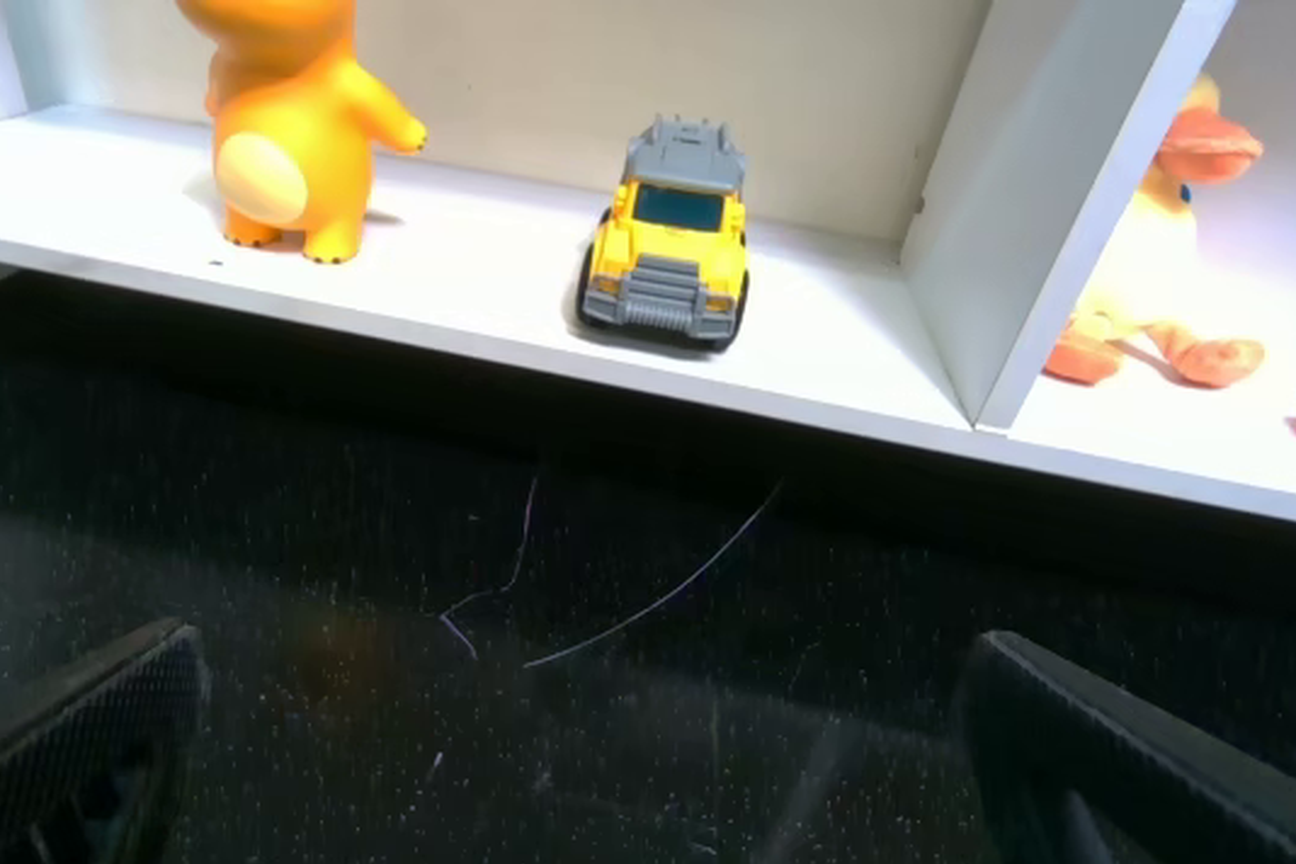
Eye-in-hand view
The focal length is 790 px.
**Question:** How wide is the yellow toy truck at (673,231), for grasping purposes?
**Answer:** about 5.2 cm

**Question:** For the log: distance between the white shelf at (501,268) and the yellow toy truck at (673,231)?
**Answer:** about 9.4 cm

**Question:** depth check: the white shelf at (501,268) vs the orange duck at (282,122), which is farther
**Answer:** the white shelf

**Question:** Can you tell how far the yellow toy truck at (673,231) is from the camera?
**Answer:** about 28.7 cm

